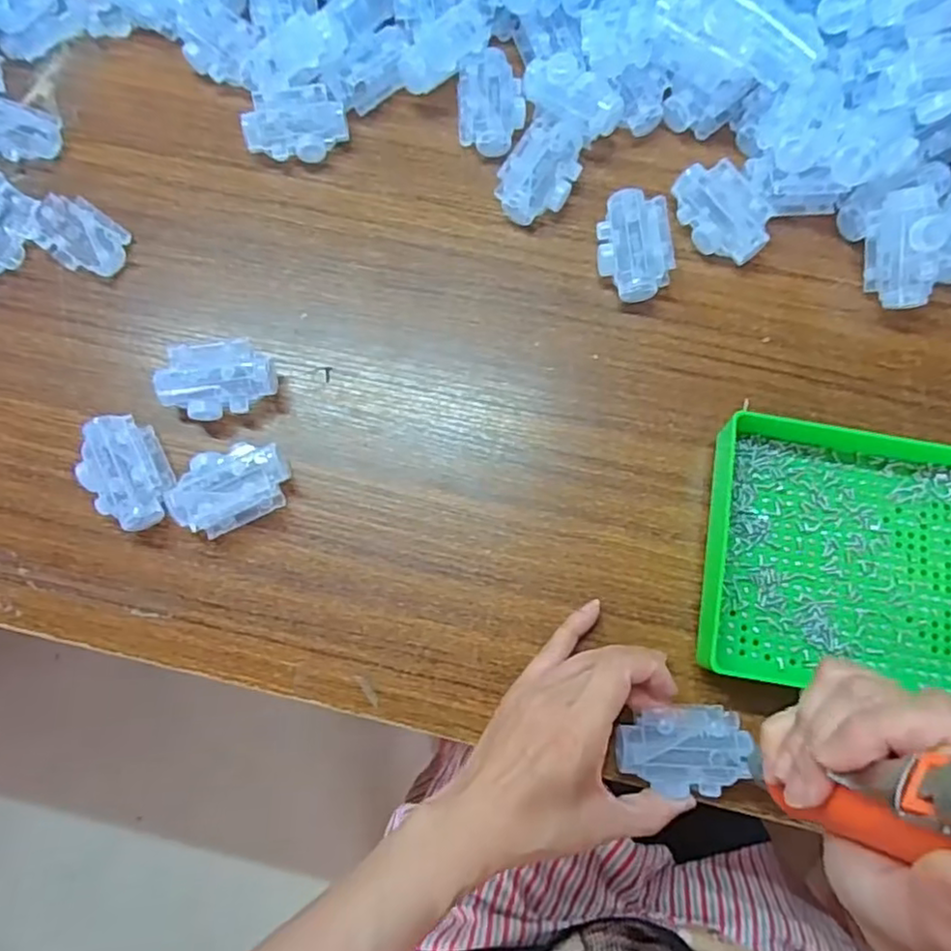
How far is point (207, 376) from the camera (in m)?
0.40
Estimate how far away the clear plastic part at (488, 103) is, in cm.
45.3
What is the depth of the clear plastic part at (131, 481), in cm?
39.5
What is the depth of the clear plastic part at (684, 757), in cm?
34.2
